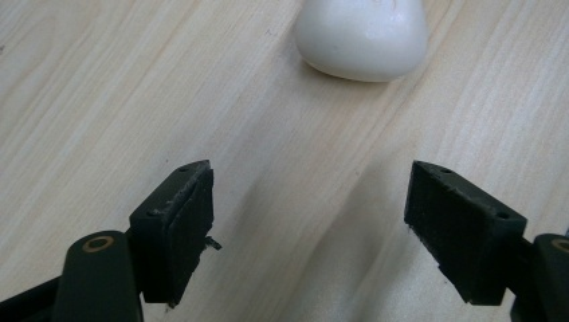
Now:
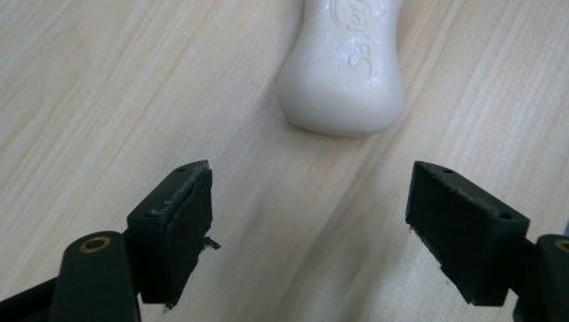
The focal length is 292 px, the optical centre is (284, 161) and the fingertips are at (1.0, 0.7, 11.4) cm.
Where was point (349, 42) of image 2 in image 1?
out of view
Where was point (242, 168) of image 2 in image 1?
[255, 115]
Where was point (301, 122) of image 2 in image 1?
[319, 63]
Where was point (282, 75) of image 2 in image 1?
[300, 19]
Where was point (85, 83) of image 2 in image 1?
[96, 28]
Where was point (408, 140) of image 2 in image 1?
[427, 92]
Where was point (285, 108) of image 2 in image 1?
[303, 47]
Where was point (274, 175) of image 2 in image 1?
[288, 122]
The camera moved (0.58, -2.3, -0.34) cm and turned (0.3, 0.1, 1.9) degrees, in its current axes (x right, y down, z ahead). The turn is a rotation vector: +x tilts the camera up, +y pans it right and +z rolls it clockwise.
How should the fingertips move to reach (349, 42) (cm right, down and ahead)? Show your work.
Same point in image 1: out of view, so can't triangulate
Depth by eye ≈ 11.0 cm
Right of the camera = (x - centre x) · depth / focal length = (349 - 284) · 11.0 / 292 = 2.4 cm
Down from the camera = (y - centre y) · depth / focal length = (42 - 161) · 11.0 / 292 = -4.5 cm
Offset = (right, down, depth) - fingertips = (2.4, -4.5, 11.0) - (1.0, 0.7, 11.4) = (1.4, -5.2, -0.4) cm
If I closed now, would that point be between the fingertips? no
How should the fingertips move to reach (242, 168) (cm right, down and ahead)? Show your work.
Same point in image 1: (255, 115)
Lens distortion: small
Without the rotation = (255, 115) rotated by (-0.3, -0.1, -1.9) degrees = (253, 118)
Disparity in y = 118 - 168 = -50 px
Pixels from centre = 118 - 161 = -43 px
Depth = (focal length · move down - pixels from centre · move ahead) / disparity = (292 · (-2.3) - (-43) · (-0.34)) / (-50) = (-671.6 - 14.62) / (-50) = -686.22 / (-50) = 13.7 cm
Right of the camera = (x - centre x) · depth / focal length = (242 - 284) · 13.7 / 292 = -2.0 cm
Down from the camera = (y - centre y) · depth / focal length = (168 - 161) · 13.7 / 292 = 0.3 cm
Offset = (right, down, depth) - fingertips = (-2.0, 0.3, 13.7) - (1.0, 0.7, 11.4) = (-3.0, -0.4, 2.3) cm
If I closed now, would that point be between the fingertips? no
